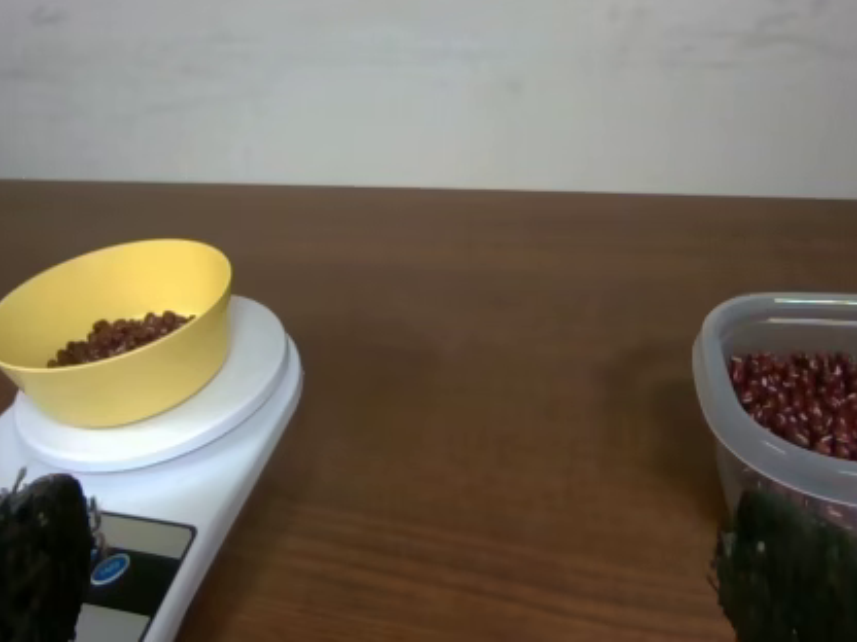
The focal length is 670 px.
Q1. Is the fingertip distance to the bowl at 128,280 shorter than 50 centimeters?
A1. yes

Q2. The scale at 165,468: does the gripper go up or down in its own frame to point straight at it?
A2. down

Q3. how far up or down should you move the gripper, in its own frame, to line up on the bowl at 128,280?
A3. 9.4 centimeters down

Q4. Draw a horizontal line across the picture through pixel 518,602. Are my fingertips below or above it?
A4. above

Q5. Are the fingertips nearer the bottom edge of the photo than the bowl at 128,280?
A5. yes

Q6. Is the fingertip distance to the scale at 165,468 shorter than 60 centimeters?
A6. yes

